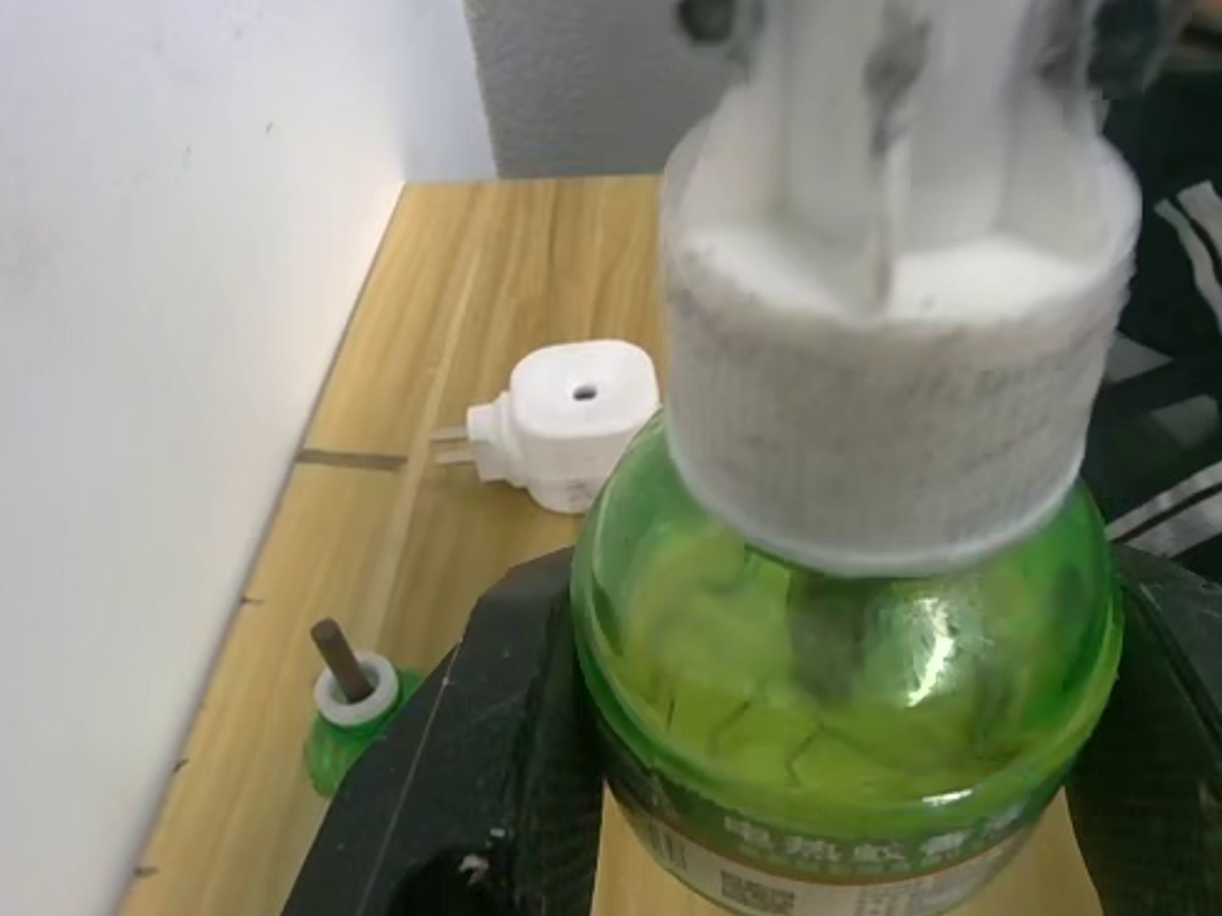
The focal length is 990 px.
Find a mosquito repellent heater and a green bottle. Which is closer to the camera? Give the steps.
Mosquito repellent heater: at (556, 416), depth ~ 35.9 cm
Green bottle: at (842, 723), depth ~ 6.3 cm
Depths: 6.3 < 35.9
Closer: green bottle
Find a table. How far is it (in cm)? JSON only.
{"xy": [421, 573], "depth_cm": 36.0}
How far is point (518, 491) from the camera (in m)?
0.385
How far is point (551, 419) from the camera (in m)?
0.358
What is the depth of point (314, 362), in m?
0.437
